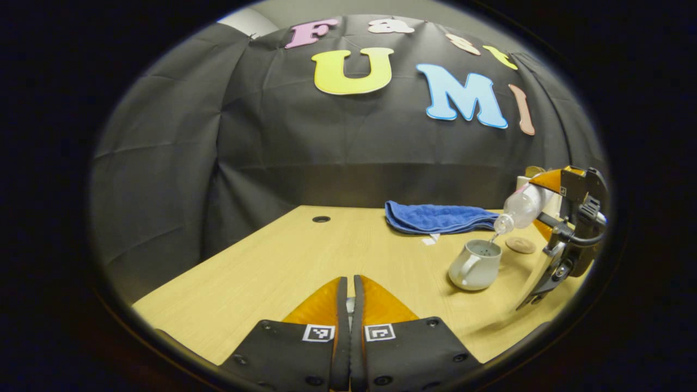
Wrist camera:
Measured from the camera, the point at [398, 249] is 34.9 cm away.
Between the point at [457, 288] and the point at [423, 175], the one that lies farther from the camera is the point at [423, 175].
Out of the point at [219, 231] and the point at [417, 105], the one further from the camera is the point at [219, 231].
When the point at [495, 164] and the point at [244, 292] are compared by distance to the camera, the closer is the point at [244, 292].
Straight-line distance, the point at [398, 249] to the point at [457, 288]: 16.8 cm.
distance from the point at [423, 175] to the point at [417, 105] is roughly 29.9 cm
